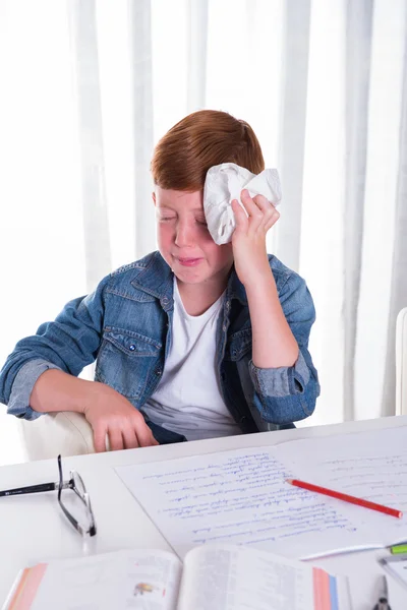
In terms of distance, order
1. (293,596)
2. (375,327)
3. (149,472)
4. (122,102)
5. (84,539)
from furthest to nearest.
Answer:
(375,327), (122,102), (149,472), (84,539), (293,596)

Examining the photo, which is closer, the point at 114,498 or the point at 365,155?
the point at 114,498

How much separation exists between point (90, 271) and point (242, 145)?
859 mm

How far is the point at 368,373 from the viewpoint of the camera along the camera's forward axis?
7.55ft

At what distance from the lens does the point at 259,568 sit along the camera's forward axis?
58 centimetres

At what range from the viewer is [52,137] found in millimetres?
1894

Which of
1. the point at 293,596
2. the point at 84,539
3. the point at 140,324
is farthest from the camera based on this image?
the point at 140,324

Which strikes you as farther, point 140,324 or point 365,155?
point 365,155

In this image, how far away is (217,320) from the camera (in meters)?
1.30

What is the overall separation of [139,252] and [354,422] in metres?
1.10

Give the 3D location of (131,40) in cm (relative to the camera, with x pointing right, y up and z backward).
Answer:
(-19, 71, -188)

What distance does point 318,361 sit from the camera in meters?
2.29

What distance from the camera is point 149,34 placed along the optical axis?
74.4 inches

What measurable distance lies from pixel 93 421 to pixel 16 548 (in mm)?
352

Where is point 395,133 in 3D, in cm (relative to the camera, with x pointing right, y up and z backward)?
(61, 54, -222)

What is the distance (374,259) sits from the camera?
7.43ft

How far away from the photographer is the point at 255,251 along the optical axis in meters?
1.14

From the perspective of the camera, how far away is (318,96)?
2152 millimetres

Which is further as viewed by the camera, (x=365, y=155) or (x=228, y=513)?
(x=365, y=155)

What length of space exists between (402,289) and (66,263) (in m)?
1.10

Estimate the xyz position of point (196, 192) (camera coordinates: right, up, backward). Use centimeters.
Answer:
(-1, 18, -114)

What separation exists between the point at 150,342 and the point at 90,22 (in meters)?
1.00

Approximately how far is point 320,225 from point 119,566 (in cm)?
174
